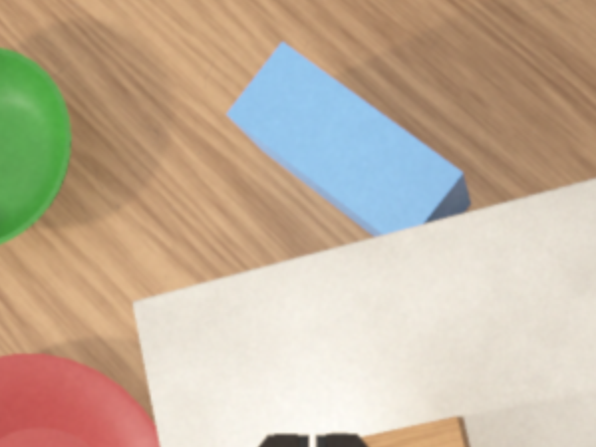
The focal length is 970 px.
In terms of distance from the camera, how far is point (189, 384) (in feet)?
1.17

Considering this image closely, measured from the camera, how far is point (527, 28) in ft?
1.48

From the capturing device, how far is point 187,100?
1.587 feet

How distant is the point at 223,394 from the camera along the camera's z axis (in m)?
0.35

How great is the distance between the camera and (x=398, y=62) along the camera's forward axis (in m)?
0.46

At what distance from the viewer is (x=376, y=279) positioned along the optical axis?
347 millimetres

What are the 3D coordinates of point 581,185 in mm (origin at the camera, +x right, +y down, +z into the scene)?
(97, -13, 337)

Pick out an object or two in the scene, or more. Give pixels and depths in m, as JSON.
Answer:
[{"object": "block", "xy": [346, 148], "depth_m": 0.399}, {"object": "box", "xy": [547, 426], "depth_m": 0.324}]

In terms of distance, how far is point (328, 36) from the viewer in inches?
18.62

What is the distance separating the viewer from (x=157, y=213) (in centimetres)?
47.6
